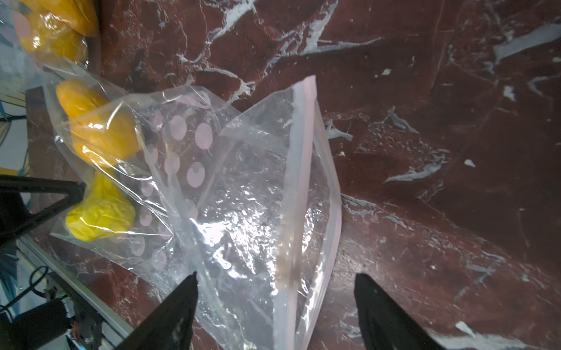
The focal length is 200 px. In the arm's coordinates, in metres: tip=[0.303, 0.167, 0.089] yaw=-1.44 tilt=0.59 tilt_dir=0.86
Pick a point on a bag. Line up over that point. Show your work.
Bag: at (226, 179)
Where the gripper would land: (315, 233)
Gap right in the picture ≈ -0.091 m
Gap up in the picture ≈ 0.040 m
Picture right, in the arm's axes = (cos(yaw), sin(yaw)) = (cos(-1.44), sin(-1.44)) = (0.130, -0.991)
Picture up, in the arm's axes = (-sin(yaw), cos(yaw)) = (0.991, 0.130)
Move = gap right × picture right + gap up × picture up = -0.091 × (0.130, -0.991) + 0.040 × (0.991, 0.130) = (0.028, 0.095) m
New position = tip + move = (0.303, 0.167) + (0.028, 0.095) = (0.331, 0.262) m
Length of the move = √(0.028² + 0.095²) = 0.099 m
Lined up before the move (within 0.02 m)? 0.099 ≥ 0.02, so no
